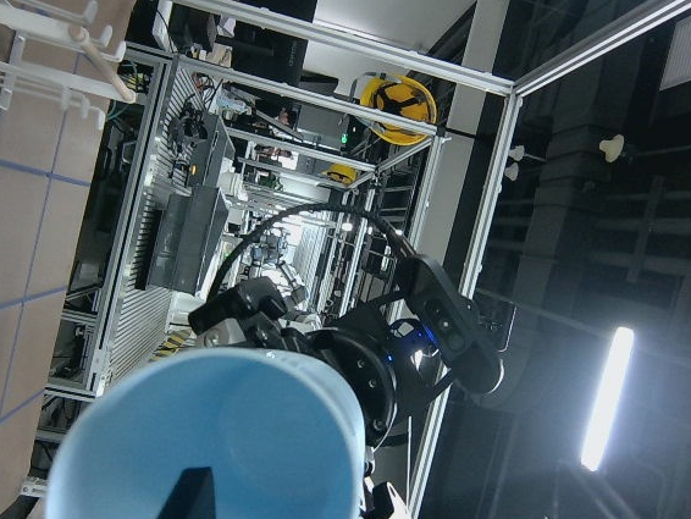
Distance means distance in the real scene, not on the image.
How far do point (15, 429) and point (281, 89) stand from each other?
1289 mm

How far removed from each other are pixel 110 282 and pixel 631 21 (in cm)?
156.9

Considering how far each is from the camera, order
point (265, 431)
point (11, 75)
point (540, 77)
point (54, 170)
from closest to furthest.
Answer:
point (265, 431) < point (11, 75) < point (54, 170) < point (540, 77)

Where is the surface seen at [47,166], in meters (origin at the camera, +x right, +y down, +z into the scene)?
(-0.541, -0.168, 1.024)

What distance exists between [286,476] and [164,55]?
1.92m

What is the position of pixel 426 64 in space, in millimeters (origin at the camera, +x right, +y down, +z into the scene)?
(193, -465, 1362)

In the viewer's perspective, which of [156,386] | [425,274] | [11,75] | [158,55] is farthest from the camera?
[158,55]

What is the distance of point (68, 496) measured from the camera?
14.6 cm

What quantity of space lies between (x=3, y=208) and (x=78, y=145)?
12.03 inches

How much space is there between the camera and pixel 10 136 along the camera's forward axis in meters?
0.86

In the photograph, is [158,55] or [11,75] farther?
[158,55]

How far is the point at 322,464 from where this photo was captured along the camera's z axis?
0.605 ft

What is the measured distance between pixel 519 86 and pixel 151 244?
134.1 centimetres

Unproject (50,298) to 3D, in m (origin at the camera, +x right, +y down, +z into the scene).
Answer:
(-0.628, 0.083, 1.197)

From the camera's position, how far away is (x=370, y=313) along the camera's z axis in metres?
0.34

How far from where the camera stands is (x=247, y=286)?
10.28 inches

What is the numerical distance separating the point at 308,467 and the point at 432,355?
0.513 ft

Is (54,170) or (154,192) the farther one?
(154,192)

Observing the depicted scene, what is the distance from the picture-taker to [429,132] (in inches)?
78.63

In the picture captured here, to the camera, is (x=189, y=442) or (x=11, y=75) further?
(x=11, y=75)

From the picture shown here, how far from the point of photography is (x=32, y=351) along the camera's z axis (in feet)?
3.81

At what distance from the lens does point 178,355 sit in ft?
0.53

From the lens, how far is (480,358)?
1.021ft
